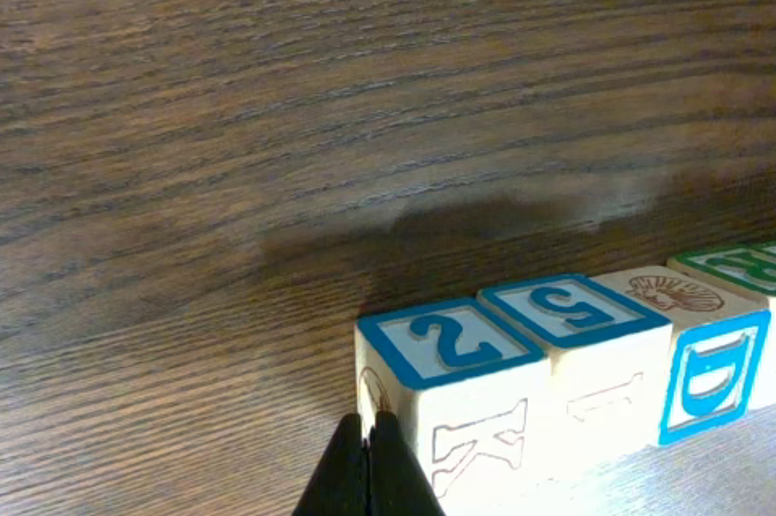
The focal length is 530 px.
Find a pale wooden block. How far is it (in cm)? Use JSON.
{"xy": [604, 339], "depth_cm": 9.8}
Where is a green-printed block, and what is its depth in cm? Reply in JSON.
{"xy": [758, 270], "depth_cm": 13.3}
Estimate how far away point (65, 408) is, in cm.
9.7
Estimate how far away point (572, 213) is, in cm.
12.6
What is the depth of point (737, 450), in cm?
18.7
